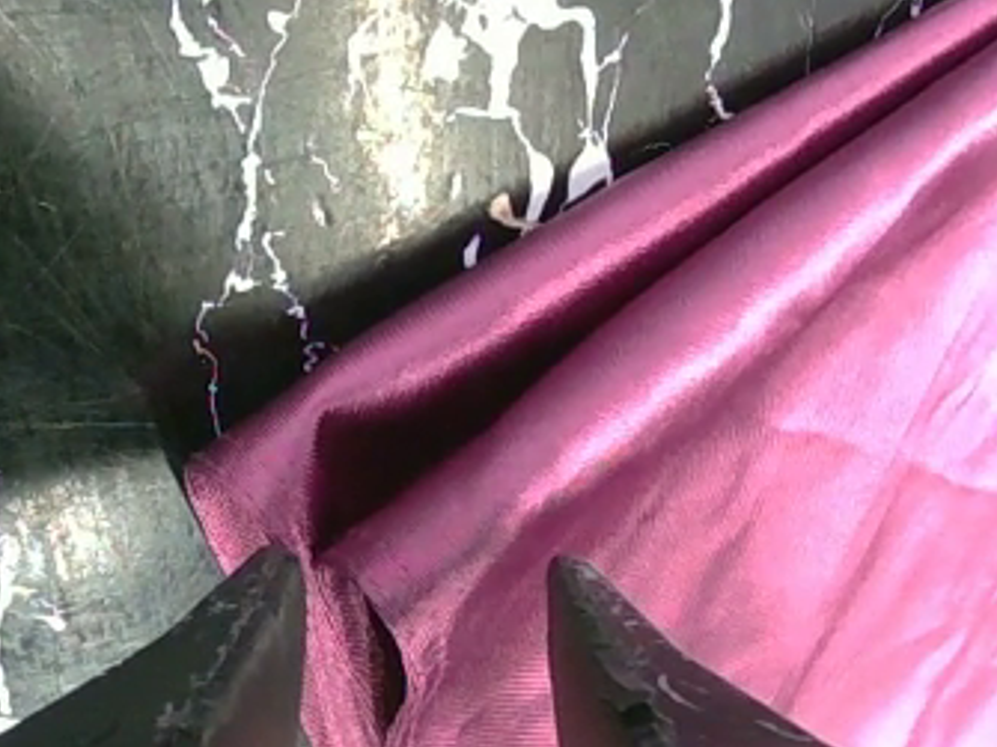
Q: How big is the sideways gap from the hand to the cloth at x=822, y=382, and which way? Roughly is fine.
A: right 77 mm
Q: Find the depth of the cloth. Roughly is fine.
A: about 235 mm
